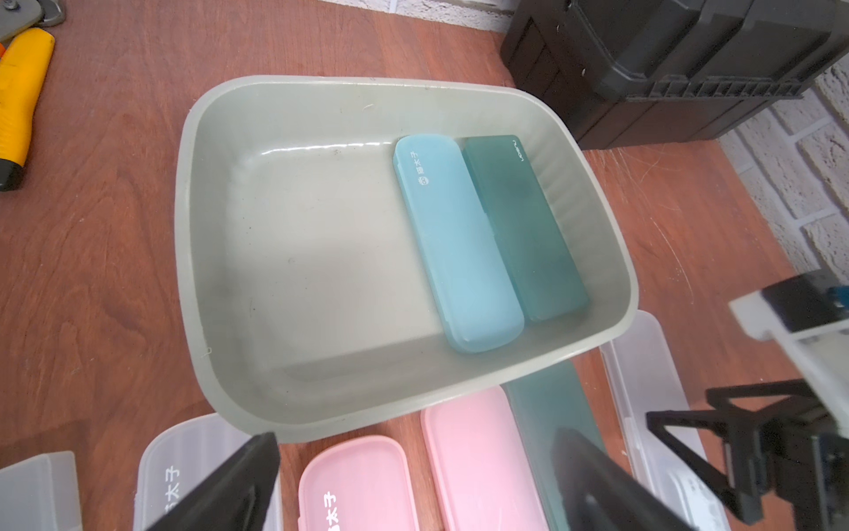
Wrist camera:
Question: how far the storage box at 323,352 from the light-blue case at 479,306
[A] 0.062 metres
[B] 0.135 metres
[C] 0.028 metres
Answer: [B] 0.135 metres

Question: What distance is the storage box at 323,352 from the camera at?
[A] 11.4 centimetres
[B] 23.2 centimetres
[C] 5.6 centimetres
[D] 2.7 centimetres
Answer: [B] 23.2 centimetres

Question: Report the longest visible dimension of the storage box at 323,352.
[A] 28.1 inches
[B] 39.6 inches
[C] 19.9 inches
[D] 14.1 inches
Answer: [D] 14.1 inches

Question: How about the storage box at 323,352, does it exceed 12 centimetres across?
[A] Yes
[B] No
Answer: [A] Yes

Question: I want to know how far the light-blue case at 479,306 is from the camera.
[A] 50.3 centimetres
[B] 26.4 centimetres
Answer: [B] 26.4 centimetres

